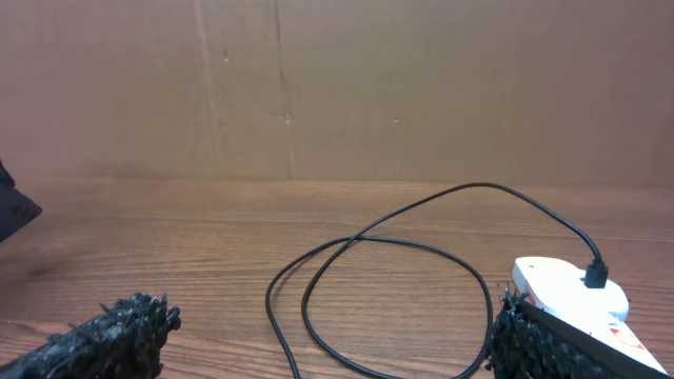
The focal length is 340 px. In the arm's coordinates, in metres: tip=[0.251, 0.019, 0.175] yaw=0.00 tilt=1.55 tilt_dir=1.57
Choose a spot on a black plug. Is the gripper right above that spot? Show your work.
Black plug: pixel (597, 268)
Spot straight below the gripper: below the image
Gap right in the image ≈ 0.209 m
Gap up in the image ≈ 0.150 m
Image right, in the arm's axes = (cos(yaw), sin(yaw)) = (cos(0.00), sin(0.00)) = (1.000, 0.000)
Image up, in the arm's axes = (-sin(yaw), cos(yaw)) = (0.000, 1.000)
Move = gap right × image right + gap up × image up = 0.209 × (1.000, 0.000) + 0.150 × (0.000, 1.000) = (0.209, 0.150) m
Target = tip + move = (0.251, 0.019) + (0.209, 0.150) = (0.460, 0.169) m
Distance to move = √(0.209² + 0.150²) = 0.257 m
Lined up (within 0.02 m)? 0.257 ≥ 0.02, so no
